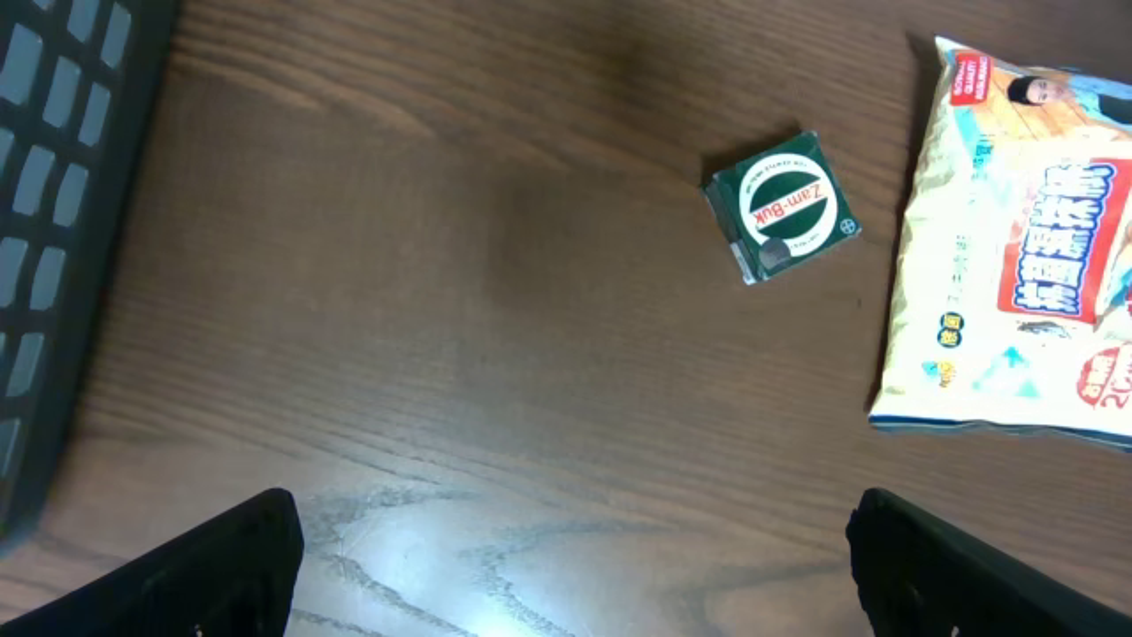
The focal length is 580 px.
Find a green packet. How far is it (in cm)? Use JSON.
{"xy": [775, 197], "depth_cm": 30.6}
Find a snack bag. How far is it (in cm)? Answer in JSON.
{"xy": [1009, 354], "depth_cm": 31.4}
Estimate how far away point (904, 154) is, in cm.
34.2
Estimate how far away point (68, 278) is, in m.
0.256
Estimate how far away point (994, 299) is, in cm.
30.7
